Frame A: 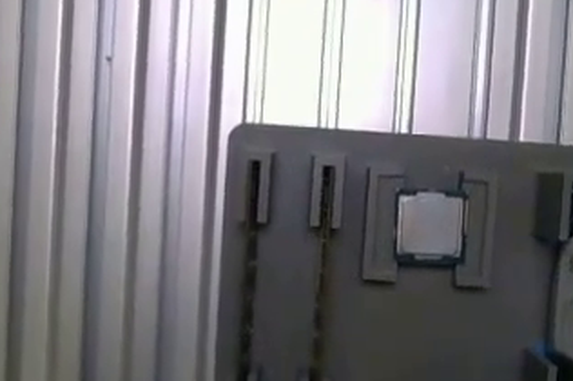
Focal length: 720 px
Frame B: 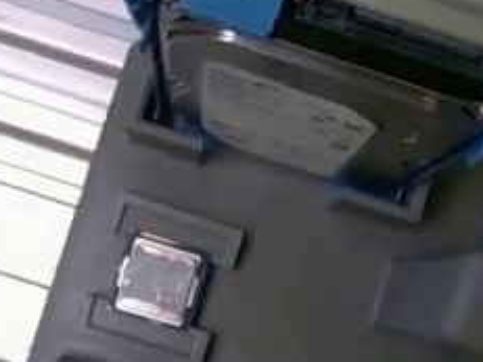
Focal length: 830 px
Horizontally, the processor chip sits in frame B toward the left.
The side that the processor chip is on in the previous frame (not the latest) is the right.
